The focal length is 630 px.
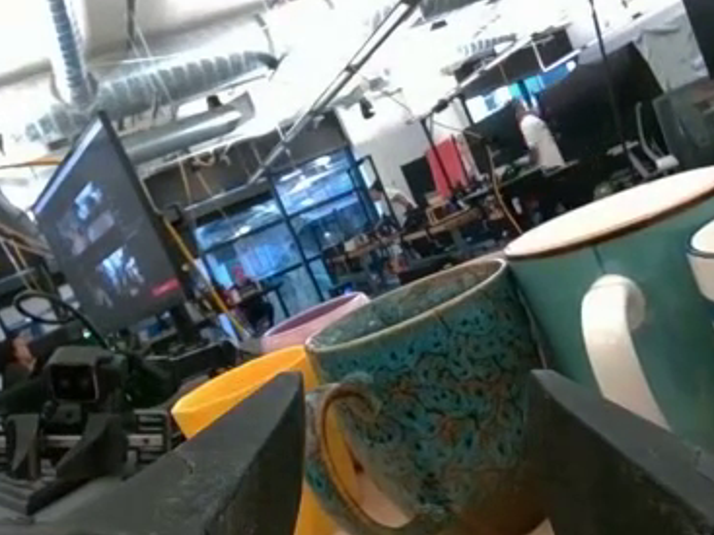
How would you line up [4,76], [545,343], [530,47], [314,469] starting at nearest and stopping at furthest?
[314,469]
[545,343]
[4,76]
[530,47]

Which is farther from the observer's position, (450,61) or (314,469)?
(450,61)

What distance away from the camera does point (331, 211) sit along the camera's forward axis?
547.1 centimetres

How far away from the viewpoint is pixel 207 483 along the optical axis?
0.215 feet

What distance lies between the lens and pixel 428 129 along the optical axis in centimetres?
544.6

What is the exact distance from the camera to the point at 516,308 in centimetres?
26.7

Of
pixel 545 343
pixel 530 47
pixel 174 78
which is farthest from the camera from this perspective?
pixel 530 47

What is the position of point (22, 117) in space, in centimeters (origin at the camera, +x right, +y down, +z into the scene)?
(-229.8, -102.7, 435.3)

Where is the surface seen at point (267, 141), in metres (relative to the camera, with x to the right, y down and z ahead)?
(-0.759, -1.072, 5.397)

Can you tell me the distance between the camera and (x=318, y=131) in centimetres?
544.4

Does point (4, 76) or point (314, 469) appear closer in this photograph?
point (314, 469)

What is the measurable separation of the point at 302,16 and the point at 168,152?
5.137ft

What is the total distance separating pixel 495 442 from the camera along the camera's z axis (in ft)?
0.842

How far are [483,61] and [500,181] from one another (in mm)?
1164

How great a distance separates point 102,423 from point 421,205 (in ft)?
16.377

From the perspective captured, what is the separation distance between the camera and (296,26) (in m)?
5.230

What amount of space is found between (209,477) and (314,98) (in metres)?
5.473

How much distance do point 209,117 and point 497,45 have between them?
2480 mm

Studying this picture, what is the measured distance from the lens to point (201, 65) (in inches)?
190.57

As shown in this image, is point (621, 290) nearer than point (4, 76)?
Yes

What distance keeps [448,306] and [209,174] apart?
17.342 ft

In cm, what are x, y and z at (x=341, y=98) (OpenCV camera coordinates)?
(-13.0, -143.4, 539.1)

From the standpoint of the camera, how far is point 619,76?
200.86 inches
